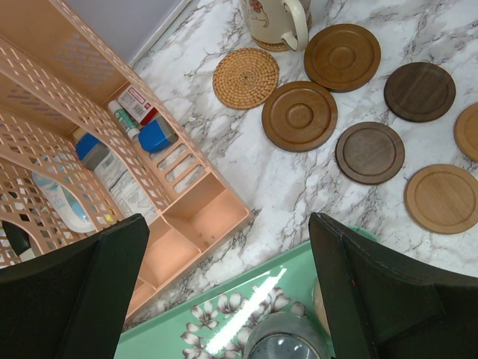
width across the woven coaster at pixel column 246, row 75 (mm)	106
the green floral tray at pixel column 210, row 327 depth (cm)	39.9
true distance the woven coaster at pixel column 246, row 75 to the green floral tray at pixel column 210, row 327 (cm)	37.8
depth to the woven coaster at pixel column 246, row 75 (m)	0.465
